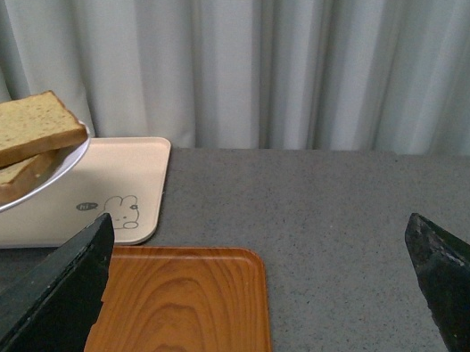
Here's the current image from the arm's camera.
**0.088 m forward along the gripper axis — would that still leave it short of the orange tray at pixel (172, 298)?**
yes

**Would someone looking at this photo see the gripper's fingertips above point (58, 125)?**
no

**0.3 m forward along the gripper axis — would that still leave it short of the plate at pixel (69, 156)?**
no

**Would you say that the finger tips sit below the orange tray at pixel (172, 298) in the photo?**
no

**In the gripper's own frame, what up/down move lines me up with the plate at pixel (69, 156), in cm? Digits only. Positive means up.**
-13.7

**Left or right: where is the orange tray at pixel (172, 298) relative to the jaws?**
left

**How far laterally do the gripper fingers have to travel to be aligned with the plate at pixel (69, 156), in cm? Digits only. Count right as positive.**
-17.7

